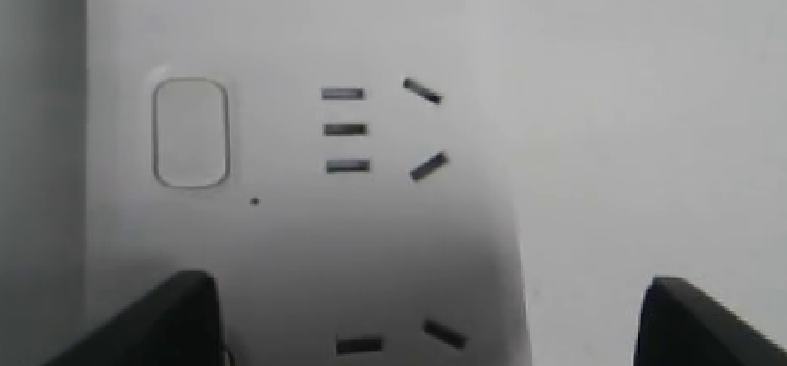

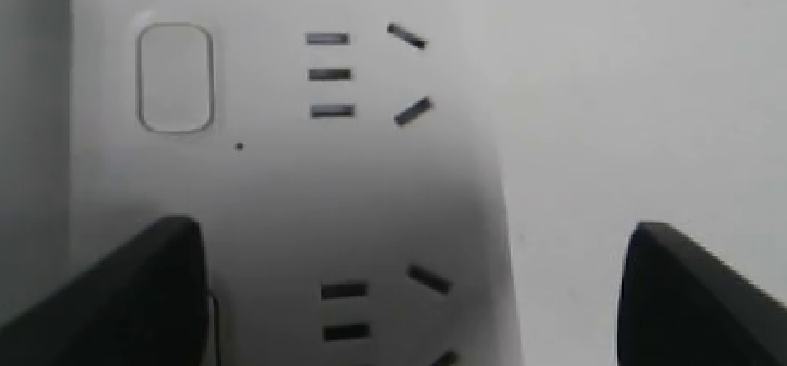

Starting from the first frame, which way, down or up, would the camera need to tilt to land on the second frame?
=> Down
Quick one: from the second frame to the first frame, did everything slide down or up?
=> Down
